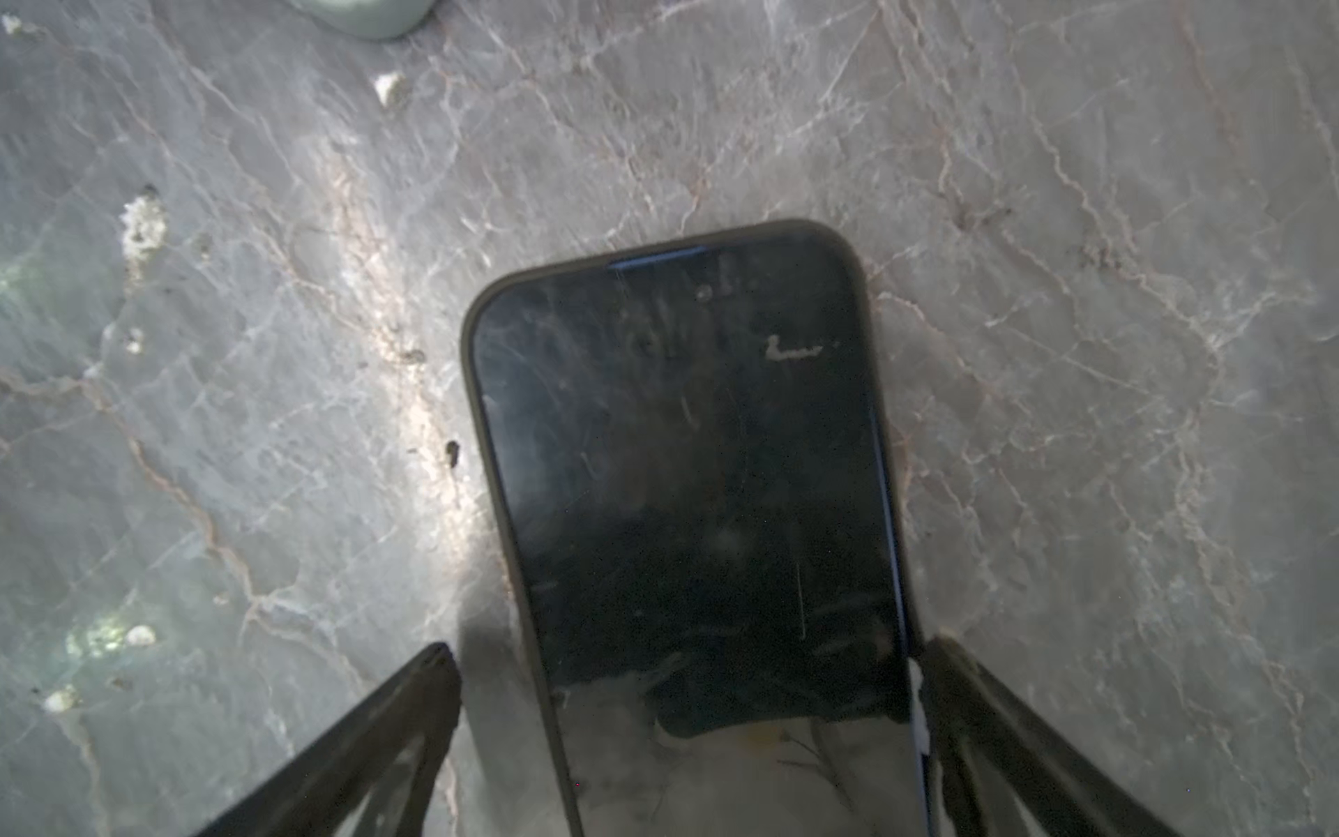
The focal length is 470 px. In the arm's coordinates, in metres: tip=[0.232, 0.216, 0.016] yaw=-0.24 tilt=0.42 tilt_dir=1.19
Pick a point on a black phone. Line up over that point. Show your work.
Black phone: at (671, 370)
Going straight down, the gripper lands at: (682, 671)
Offset right in the picture ~ -0.001 m
Offset up in the picture ~ 0.056 m
Picture right, in the arm's axes = (cos(yaw), sin(yaw)) = (cos(-0.24), sin(-0.24)) = (0.971, -0.238)
Picture up, in the arm's axes = (-sin(yaw), cos(yaw)) = (0.238, 0.971)
Move = offset right * picture right + offset up * picture up = -0.001 * (0.971, -0.238) + 0.056 * (0.238, 0.971) = (0.012, 0.055) m
Goal = tip + move = (0.232, 0.216) + (0.012, 0.055) = (0.244, 0.271) m
Length of the move = sqrt(0.012**2 + 0.055**2) = 0.056 m
Lined up before moving (within 0.02 m)? 0.056 >= 0.02, so no
